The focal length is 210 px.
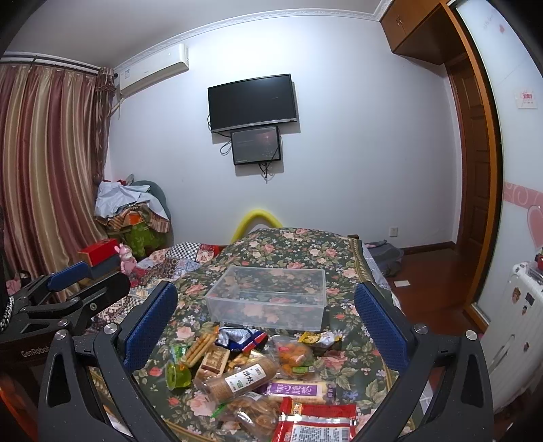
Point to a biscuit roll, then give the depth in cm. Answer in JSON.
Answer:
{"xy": [238, 377], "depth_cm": 24.2}

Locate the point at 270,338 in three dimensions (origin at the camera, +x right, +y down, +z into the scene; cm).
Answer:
(1.0, 23.2, 38.8)

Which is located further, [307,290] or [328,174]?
[328,174]

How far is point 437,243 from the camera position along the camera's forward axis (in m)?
1.67

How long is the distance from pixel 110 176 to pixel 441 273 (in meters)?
3.49

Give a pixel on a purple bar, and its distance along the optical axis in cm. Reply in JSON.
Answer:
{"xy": [299, 389], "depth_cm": 24.4}

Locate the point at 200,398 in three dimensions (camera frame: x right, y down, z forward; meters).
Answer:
(-0.104, 0.277, 0.239)

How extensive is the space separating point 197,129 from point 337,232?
61.03 inches

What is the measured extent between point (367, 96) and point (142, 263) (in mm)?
2147

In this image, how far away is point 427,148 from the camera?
1425 millimetres

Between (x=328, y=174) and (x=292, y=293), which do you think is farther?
(x=328, y=174)

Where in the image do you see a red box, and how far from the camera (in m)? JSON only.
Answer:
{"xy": [98, 252], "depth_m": 0.980}

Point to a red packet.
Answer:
(316, 425)

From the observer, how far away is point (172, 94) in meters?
1.58

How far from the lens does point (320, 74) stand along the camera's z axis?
1.39 metres

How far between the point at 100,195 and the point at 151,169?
0.59 m

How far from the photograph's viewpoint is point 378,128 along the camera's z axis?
1.46 metres

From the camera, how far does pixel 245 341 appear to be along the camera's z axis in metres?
0.34

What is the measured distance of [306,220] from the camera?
70.49 inches

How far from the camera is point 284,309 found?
1.261 feet

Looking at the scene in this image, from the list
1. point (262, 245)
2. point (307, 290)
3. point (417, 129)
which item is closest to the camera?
point (307, 290)
